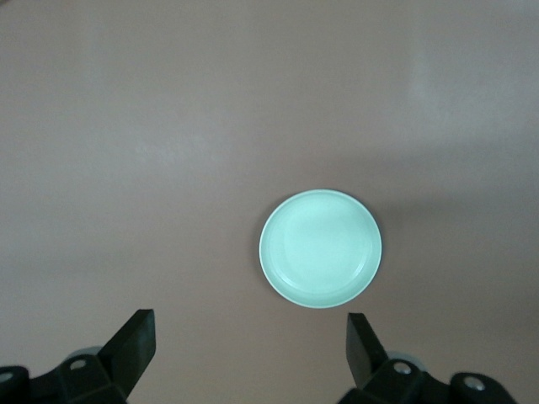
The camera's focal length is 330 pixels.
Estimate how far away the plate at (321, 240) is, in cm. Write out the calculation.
Physical span: about 20.0 cm
Edge pixels: (259, 248), (381, 248)
Span in pixels = 381 - 259 = 122 px
Depth = focal length * physical span / span in pixels = 330 * 20.0 / 122 = 54.1 cm
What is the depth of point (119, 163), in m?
0.55
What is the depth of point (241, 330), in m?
0.59
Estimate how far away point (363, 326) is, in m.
0.13
